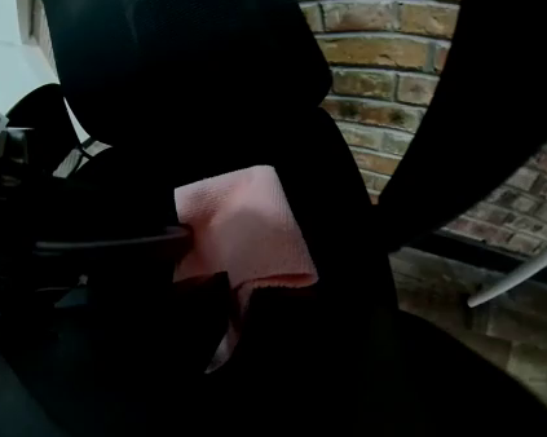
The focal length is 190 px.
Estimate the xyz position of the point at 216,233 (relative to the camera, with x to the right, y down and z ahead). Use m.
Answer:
(-0.041, 0.012, 0.140)

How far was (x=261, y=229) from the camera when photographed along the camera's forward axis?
0.438ft

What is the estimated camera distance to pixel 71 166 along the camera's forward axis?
20.31 inches

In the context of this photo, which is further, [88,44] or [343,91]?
[343,91]

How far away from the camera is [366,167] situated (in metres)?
0.455

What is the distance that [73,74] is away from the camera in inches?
6.69

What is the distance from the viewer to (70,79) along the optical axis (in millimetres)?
175

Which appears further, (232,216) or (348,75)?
(348,75)

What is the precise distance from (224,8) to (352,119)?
31.8 cm

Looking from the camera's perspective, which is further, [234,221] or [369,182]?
[369,182]

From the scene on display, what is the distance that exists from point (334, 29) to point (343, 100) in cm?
13.6

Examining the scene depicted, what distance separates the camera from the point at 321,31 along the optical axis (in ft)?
0.806

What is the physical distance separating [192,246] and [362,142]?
414 mm

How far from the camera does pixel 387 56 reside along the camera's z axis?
0.239 m

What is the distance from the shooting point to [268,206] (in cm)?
13.5

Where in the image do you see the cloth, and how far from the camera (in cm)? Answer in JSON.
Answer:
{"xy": [248, 226], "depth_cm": 13.5}

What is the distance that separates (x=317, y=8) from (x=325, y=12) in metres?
0.015

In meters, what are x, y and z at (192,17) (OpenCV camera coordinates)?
(-0.088, -0.242, 0.145)
